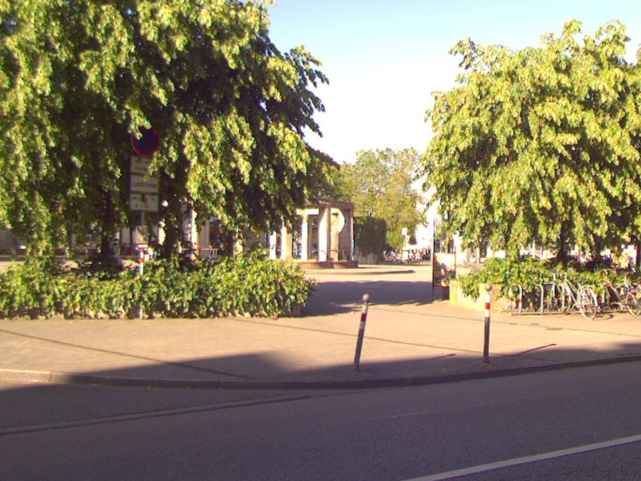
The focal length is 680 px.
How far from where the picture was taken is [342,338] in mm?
11079

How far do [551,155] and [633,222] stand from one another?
3.02m

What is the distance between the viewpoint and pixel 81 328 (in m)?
11.9

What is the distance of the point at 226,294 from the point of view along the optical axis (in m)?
14.1

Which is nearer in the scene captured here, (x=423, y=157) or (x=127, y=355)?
(x=127, y=355)

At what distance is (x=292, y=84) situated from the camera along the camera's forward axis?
15.3 metres

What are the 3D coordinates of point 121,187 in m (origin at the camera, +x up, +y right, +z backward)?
(1.08, -4.15, -14.96)

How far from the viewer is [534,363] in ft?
30.6

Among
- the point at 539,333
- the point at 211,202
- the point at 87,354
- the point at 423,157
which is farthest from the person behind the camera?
the point at 423,157

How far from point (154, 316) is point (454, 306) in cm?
670

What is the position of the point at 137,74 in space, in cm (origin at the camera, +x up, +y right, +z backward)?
(296, -336, -1309)

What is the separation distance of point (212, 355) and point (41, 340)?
2974mm

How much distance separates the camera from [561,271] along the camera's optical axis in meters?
15.6

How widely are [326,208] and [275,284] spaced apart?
2116cm

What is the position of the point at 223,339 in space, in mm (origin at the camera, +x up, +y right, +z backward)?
(-1475, -1475, -10741)

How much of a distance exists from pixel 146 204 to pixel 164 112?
1.78 metres

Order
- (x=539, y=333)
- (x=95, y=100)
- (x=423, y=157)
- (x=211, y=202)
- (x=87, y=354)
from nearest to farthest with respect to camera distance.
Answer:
(x=87, y=354) → (x=539, y=333) → (x=95, y=100) → (x=211, y=202) → (x=423, y=157)

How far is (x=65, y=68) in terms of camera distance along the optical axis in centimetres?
1342

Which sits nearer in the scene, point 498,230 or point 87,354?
point 87,354

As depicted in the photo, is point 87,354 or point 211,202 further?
point 211,202

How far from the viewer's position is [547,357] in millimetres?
9398

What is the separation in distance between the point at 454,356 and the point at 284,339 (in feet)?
9.20

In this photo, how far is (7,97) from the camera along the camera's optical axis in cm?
1190
